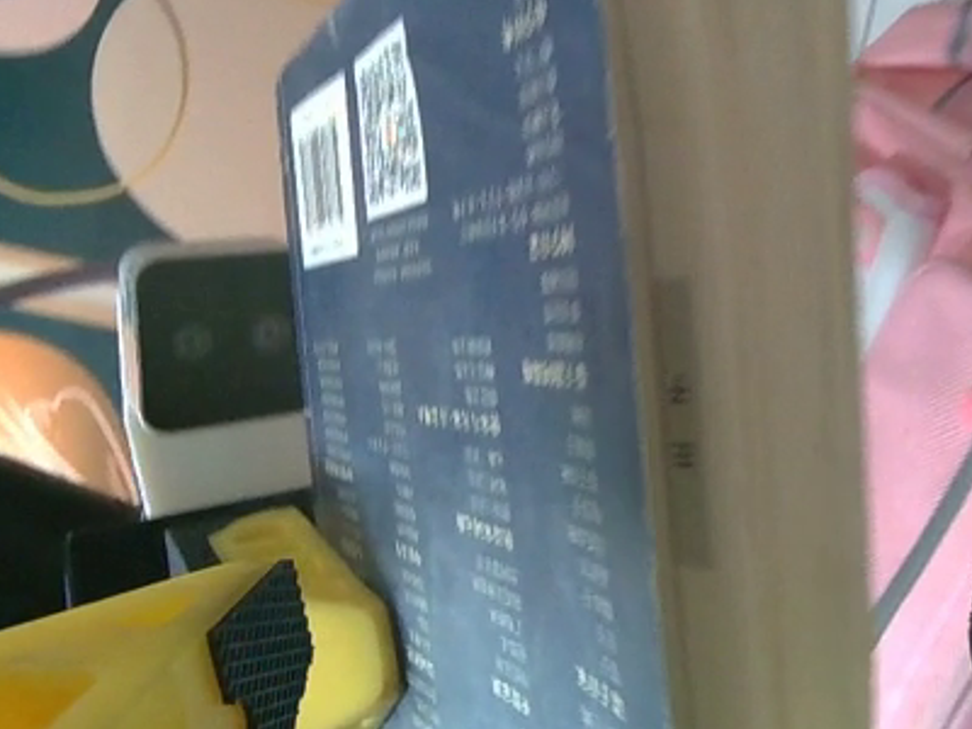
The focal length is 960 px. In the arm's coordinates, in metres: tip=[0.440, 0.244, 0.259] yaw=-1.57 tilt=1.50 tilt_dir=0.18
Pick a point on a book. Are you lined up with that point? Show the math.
Book: pixel (564, 120)
Spot straight below the gripper: (643, 608)
Offset right in the image: about 0.031 m, ignoring height (the point only appears left of the landing spot because of the viewpoint)
Offset up in the image: about 0.032 m
Image right, in the arm's axes = (cos(yaw), sin(yaw)) = (cos(-1.57), sin(-1.57)) = (0.001, -1.000)
Image up, in the arm's axes = (-sin(yaw), cos(yaw)) = (1.000, 0.001)
Move = offset right * image right + offset up * image up = 0.031 * (0.001, -1.000) + 0.032 * (1.000, 0.001) = (0.032, -0.031) m
Goal = tip + move = (0.440, 0.244) + (0.032, -0.031) = (0.472, 0.213) m
Distance to move = sqrt(0.032^2 + (-0.031)^2) = 0.045 m
Lined up (within 0.02 m)? 0.045 >= 0.02, so no
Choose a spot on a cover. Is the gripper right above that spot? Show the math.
Cover: pixel (448, 115)
Spot straight below the gripper: (643, 608)
Offset right in the image: about 0.015 m, ignoring height (the point only appears left of the landing spot because of the viewpoint)
Offset up in the image: about 0.053 m
Image right, in the arm's axes = (cos(yaw), sin(yaw)) = (cos(-1.57), sin(-1.57)) = (0.001, -1.000)
Image up, in the arm's axes = (-sin(yaw), cos(yaw)) = (1.000, 0.001)
Move = offset right * image right + offset up * image up = 0.015 * (0.001, -1.000) + 0.053 * (1.000, 0.001) = (0.053, -0.015) m
Goal = tip + move = (0.440, 0.244) + (0.053, -0.015) = (0.493, 0.229) m
Distance to move = sqrt(0.053^2 + (-0.015)^2) = 0.055 m
Lined up (within 0.02 m)? 0.055 >= 0.02, so no
